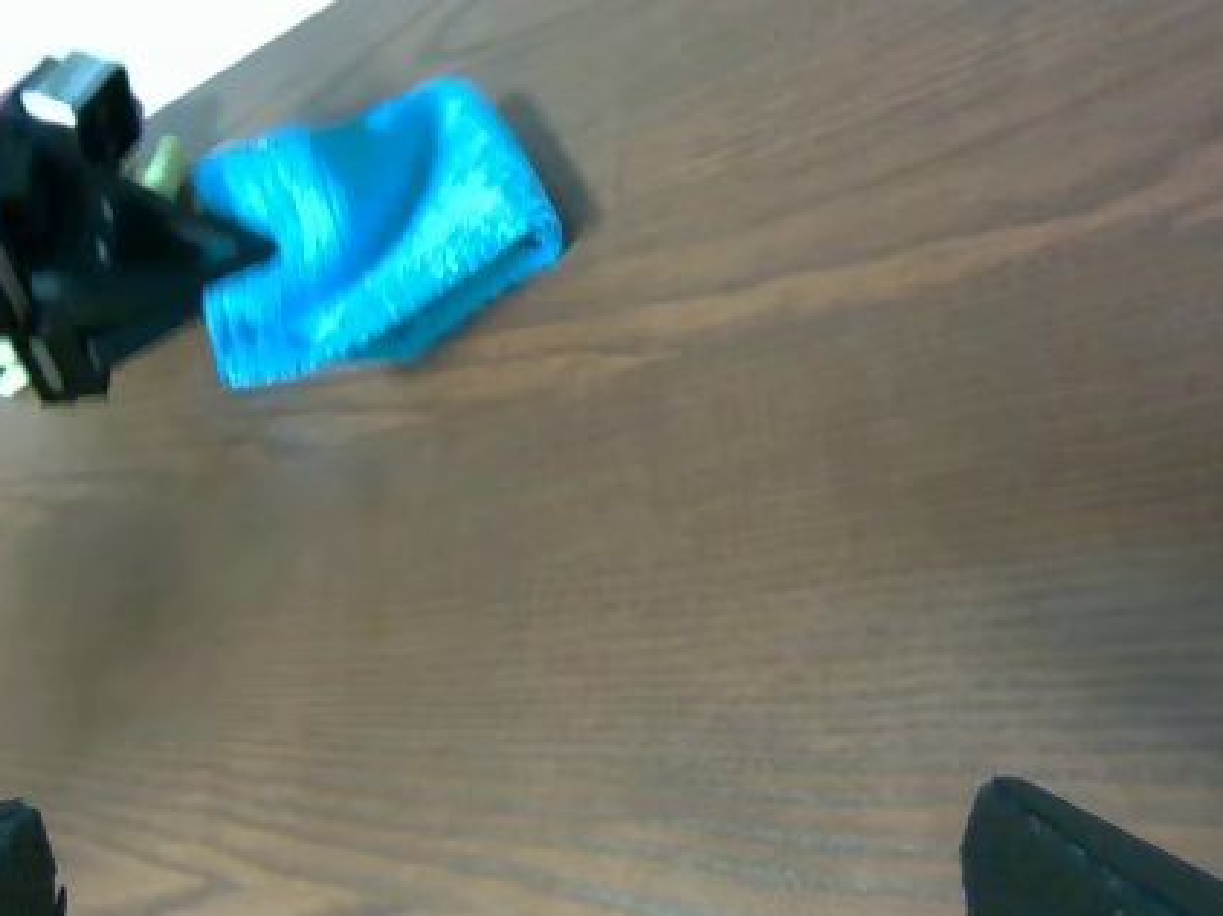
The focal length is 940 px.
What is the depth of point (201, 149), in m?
0.62
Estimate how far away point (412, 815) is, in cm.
29.8
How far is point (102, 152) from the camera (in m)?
0.39
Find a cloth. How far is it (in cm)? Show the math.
Position in the image: (395, 198)
Opposite edges: (208, 288), (540, 184)
Span in the image = √((540 - 208)² + (288 - 184)²) = 348 px
Actual span ≈ 13.3 cm
Depth = focal length × actual span / span in the image = 940 × 13.3 / 348 = 35.9 cm
